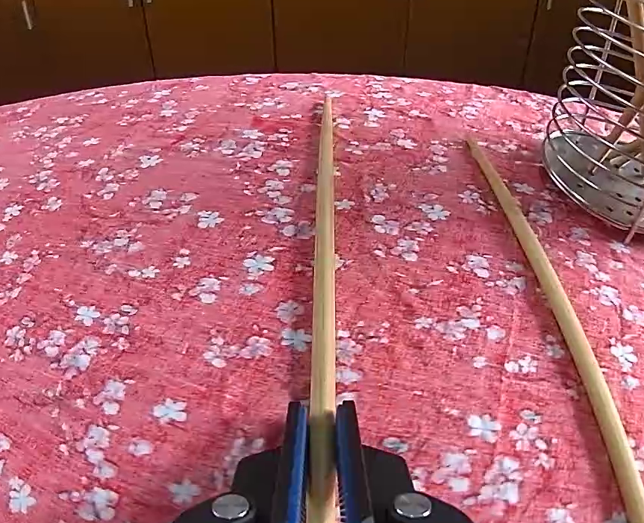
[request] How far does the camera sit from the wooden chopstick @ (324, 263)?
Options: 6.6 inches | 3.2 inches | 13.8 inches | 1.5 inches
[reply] 6.6 inches
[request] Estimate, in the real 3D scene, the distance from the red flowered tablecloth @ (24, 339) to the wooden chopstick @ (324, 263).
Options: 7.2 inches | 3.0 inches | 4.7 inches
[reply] 4.7 inches
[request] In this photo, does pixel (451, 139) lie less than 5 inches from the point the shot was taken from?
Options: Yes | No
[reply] No
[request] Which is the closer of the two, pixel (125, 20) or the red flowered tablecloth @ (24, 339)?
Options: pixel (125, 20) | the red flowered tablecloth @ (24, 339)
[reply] the red flowered tablecloth @ (24, 339)
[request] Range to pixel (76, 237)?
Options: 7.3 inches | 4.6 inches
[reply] 7.3 inches
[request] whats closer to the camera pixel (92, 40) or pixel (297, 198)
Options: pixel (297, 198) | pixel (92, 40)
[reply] pixel (297, 198)
